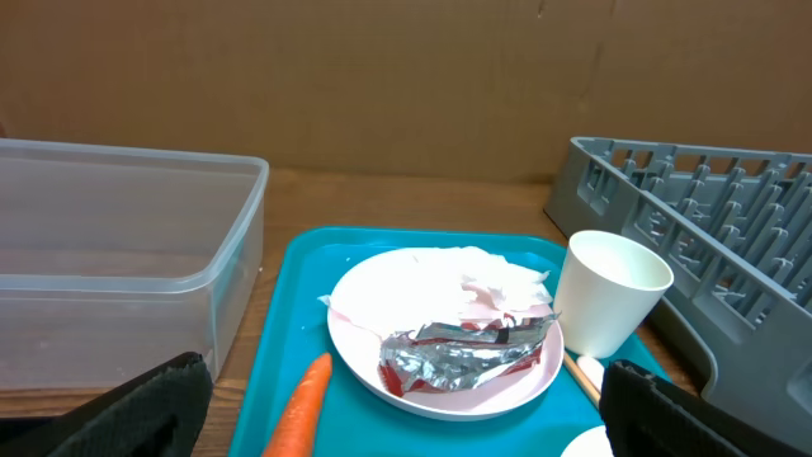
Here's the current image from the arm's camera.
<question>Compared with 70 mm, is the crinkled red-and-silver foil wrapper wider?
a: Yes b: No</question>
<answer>b: No</answer>
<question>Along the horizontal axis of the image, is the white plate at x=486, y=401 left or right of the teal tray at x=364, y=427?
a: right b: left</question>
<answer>a: right</answer>
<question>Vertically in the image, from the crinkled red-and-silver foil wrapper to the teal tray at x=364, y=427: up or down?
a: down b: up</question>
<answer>a: down</answer>
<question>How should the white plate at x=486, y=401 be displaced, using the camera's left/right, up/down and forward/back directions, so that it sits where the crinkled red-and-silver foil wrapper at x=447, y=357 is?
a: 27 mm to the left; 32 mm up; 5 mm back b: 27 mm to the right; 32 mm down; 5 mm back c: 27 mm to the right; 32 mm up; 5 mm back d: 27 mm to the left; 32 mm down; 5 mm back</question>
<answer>a: 27 mm to the left; 32 mm up; 5 mm back</answer>
